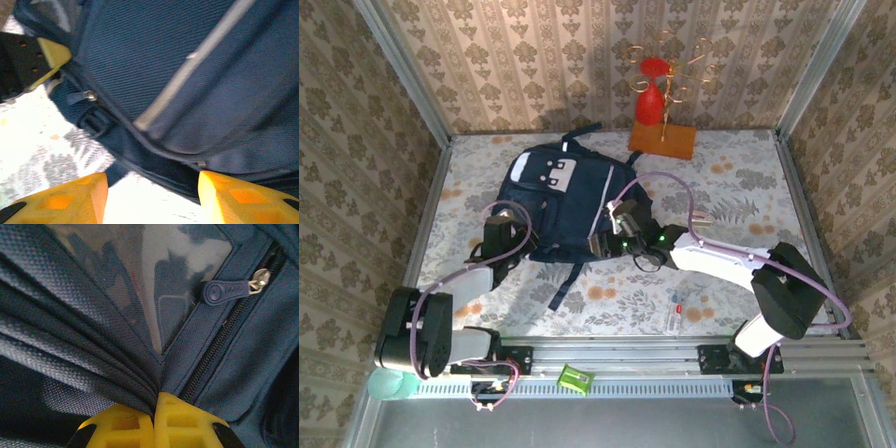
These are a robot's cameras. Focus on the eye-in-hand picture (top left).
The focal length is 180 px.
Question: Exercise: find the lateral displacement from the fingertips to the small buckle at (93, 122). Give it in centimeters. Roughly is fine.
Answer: 7 centimeters left

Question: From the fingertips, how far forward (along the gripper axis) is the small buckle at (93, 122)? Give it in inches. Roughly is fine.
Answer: 5 inches

